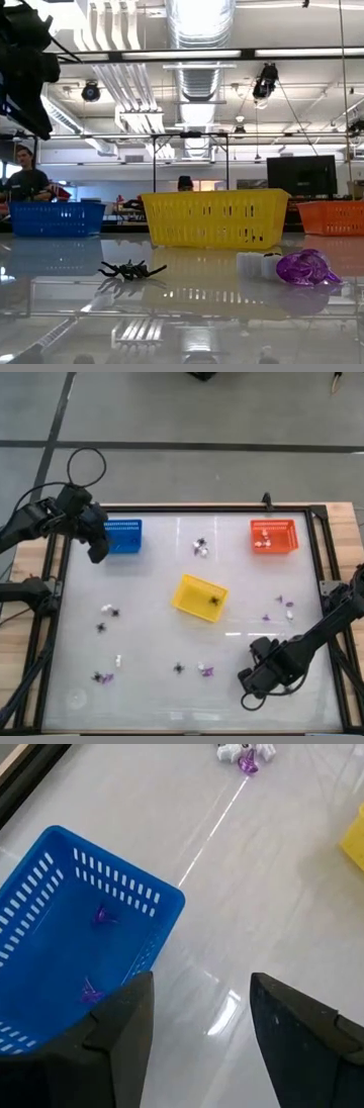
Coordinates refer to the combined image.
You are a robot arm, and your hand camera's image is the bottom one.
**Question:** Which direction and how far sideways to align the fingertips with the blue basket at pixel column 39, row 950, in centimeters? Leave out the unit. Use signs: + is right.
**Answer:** -11.9

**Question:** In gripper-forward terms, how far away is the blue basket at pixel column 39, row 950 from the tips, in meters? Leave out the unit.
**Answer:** 0.145

